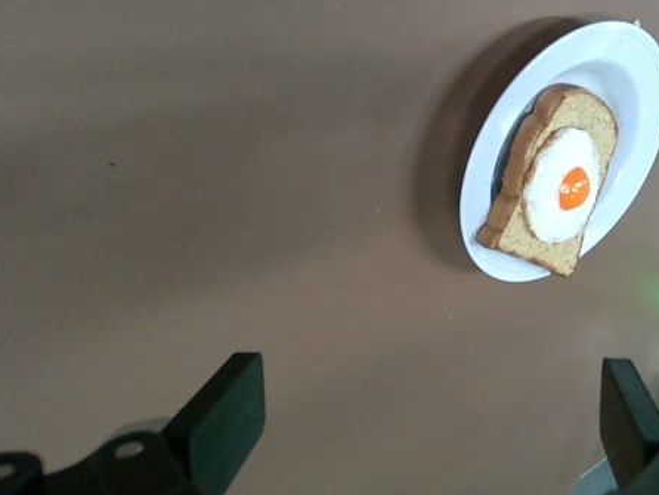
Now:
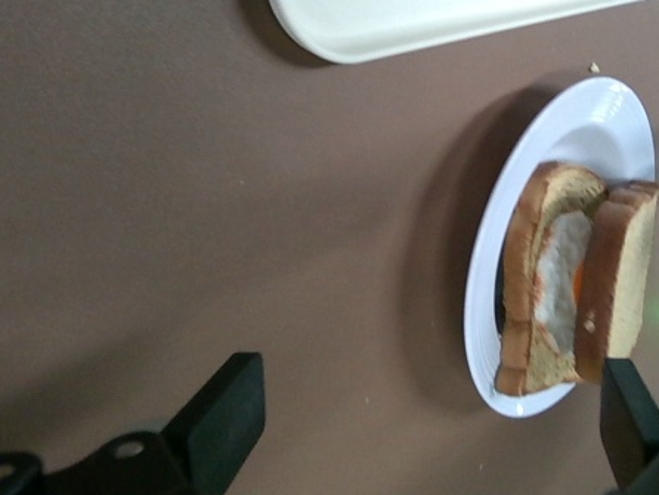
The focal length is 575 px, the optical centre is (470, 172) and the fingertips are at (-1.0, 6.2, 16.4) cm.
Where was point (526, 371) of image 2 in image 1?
[503, 232]
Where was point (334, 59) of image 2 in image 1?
out of view
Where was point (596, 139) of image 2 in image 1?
[619, 82]
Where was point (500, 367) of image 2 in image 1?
[484, 224]
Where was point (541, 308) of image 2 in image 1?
[530, 190]
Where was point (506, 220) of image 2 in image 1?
[518, 111]
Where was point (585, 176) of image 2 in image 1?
[600, 107]
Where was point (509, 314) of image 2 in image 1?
[503, 188]
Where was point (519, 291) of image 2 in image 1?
[516, 172]
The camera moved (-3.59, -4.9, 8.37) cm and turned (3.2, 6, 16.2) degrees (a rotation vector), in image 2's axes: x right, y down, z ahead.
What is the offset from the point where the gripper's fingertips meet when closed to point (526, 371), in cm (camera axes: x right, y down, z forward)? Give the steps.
Match in image 1: (503, 232)
Lens distortion: small
With the camera's turn undone = (503, 232) rotated by (-3.2, -6, -16.2) degrees = (464, 261)
Parallax in y = 261 - 371 = -110 px
Pixels from centre = 261 - 172 = 89 px
Depth = (focal length × move down - pixels from centre × move ahead) / parallax = (575 × (-4.9) - 89 × 8.37) / (-110) = (-2817.5 - 744.93) / (-110) = -3562.43 / (-110) = 32.4 cm
Right of the camera = (x - centre x) × depth / focal length = (526 - 470) × 32.4 / 575 = 3.2 cm
Down from the camera = (y - centre y) × depth / focal length = (371 - 172) × 32.4 / 575 = 11.2 cm
Offset = (right, down, depth) - fingertips = (3.2, 11.2, 32.4) - (-1.0, 6.2, 16.4) = (4.2, 5.0, 16.0) cm
Would the fingertips close on that exact spot? no
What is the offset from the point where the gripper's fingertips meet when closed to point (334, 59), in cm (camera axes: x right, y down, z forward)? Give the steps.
Match in image 1: out of view, so can't triangulate
Estimated depth ≈ 22.4 cm
Right of the camera = (x - centre x) × depth / focal length = (334 - 470) × 22.4 / 575 = -5.3 cm
Down from the camera = (y - centre y) × depth / focal length = (59 - 172) × 22.4 / 575 = -4.4 cm
Offset = (right, down, depth) - fingertips = (-5.3, -4.4, 22.4) - (-1.0, 6.2, 16.4) = (-4.3, -10.6, 6.0) cm
Would the fingertips close on that exact spot? no
